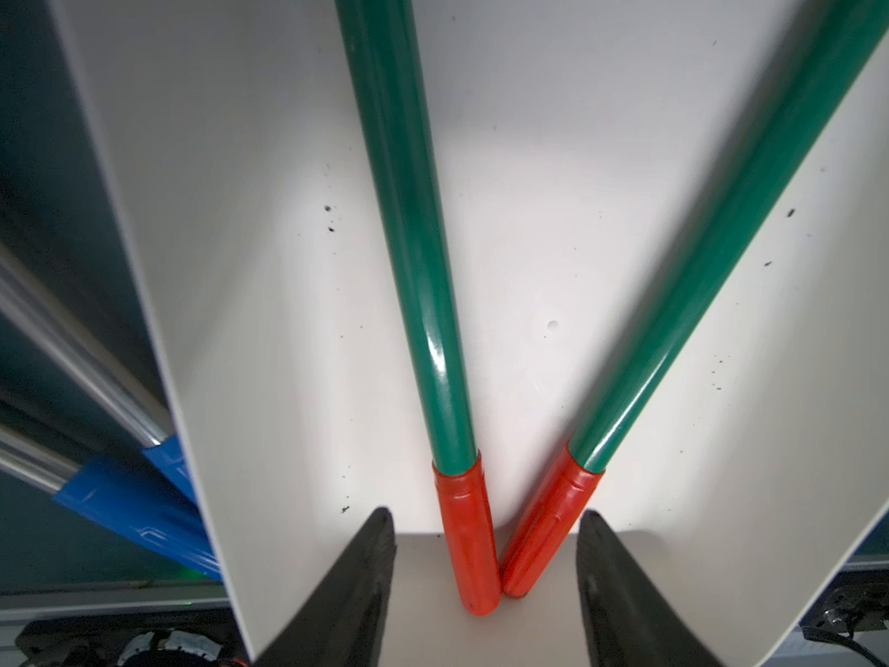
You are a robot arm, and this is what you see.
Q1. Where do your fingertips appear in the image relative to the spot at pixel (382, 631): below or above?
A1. above

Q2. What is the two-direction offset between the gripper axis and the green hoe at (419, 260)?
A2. 0.9 in to the left / 1.9 in up

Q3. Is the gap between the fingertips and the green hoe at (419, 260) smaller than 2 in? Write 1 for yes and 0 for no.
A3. 0

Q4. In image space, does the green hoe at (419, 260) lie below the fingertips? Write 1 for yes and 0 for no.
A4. 0

